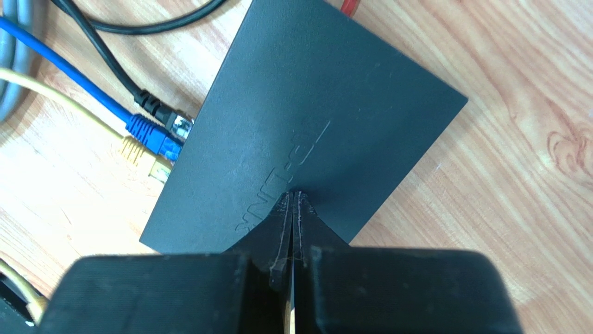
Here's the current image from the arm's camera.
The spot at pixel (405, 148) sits 136 mm from the camera.
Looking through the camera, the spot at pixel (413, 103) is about 129 mm away.
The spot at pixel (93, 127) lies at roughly 196 mm from the camera.
